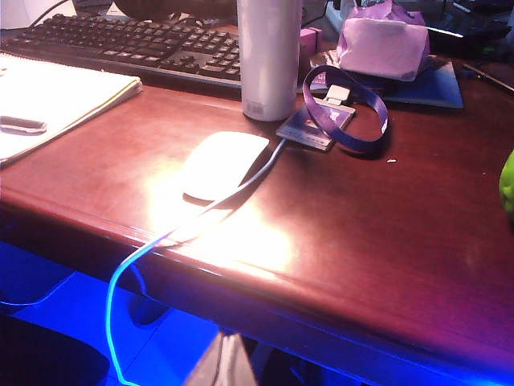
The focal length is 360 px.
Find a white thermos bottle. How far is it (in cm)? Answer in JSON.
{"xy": [268, 23], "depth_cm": 36.0}
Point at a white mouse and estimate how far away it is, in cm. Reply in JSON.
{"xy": [217, 166], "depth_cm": 32.8}
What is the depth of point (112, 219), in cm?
29.2
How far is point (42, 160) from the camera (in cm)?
35.9
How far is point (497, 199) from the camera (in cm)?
31.0
